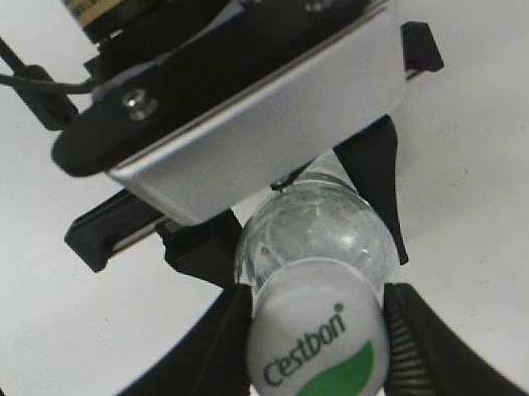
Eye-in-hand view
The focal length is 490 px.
[INFO] end effector tip to the white cap at column 313, row 359 distance (cm): 2.4
